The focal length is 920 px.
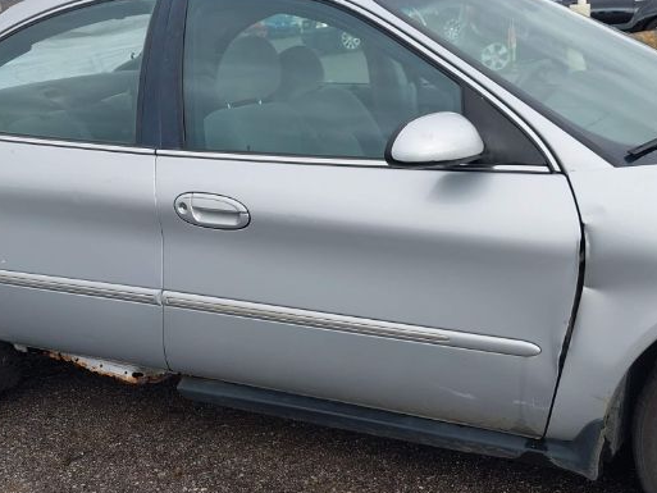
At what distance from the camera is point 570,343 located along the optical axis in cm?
238

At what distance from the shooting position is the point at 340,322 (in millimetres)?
2661

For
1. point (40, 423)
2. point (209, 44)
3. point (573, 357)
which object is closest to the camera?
point (573, 357)

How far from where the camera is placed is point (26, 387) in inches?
157

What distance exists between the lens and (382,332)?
8.55 ft

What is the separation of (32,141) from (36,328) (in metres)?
0.67

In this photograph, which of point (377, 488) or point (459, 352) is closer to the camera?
point (459, 352)

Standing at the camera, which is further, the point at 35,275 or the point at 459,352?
the point at 35,275

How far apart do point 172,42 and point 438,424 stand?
4.82 feet

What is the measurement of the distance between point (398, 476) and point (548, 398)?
2.54ft

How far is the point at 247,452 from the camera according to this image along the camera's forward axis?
328cm

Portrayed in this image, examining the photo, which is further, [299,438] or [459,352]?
[299,438]

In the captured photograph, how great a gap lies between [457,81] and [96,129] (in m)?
1.26

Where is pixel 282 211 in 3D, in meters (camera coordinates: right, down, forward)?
(-0.13, -0.10, 2.66)

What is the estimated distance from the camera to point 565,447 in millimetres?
2519

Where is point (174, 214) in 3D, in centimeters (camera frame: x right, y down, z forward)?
(-47, -10, 284)

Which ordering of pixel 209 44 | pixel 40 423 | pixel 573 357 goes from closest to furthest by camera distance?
1. pixel 573 357
2. pixel 209 44
3. pixel 40 423

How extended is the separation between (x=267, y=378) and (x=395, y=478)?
1.85ft

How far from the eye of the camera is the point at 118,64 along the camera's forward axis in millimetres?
3105

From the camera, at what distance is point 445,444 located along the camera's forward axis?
264 centimetres

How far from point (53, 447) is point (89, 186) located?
3.57ft

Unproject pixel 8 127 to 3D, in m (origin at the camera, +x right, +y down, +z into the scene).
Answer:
(-1.14, -0.43, 3.29)

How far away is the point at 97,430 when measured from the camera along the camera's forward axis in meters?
3.55
